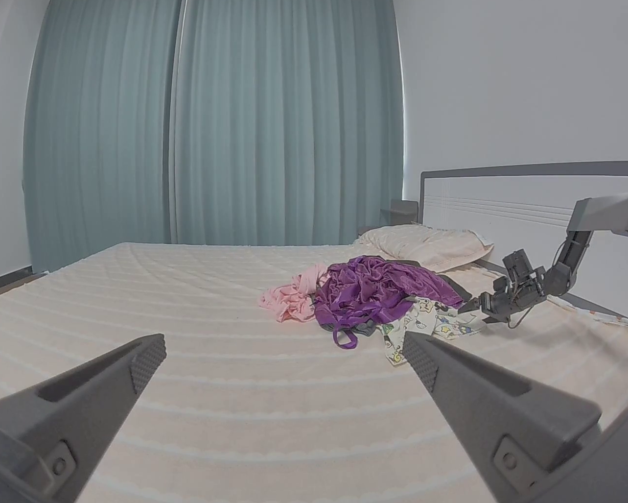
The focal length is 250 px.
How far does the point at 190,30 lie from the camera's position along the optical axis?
1.308m

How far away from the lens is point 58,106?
124.8 cm

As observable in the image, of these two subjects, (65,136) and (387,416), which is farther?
(65,136)

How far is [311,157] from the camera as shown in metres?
1.734

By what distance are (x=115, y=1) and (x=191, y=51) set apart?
1037 millimetres

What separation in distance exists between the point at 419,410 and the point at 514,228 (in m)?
0.898

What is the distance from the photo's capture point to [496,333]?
582mm

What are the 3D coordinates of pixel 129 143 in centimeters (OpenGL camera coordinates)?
(-137.2, 77.5, -148.0)

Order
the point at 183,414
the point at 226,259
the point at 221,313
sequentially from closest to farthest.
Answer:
the point at 183,414, the point at 221,313, the point at 226,259

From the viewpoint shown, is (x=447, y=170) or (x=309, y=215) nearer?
(x=447, y=170)

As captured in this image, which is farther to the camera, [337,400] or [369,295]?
[369,295]

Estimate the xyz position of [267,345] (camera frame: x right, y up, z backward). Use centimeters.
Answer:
(-10.1, -21.6, -56.6)

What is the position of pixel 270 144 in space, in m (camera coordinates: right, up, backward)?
(-0.300, 0.749, -1.663)

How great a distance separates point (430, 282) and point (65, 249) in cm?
264.1

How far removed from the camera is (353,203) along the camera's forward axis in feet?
6.244

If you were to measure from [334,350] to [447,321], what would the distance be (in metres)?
0.310

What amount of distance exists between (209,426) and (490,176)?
4.329ft

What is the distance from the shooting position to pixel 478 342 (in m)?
0.557

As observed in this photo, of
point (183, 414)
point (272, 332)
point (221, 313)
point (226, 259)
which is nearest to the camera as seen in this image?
point (183, 414)

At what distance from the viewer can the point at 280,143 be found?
5.485ft

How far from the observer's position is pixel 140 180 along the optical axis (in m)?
1.572

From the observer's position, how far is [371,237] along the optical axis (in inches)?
59.18

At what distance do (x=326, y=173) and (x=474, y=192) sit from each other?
3.301ft
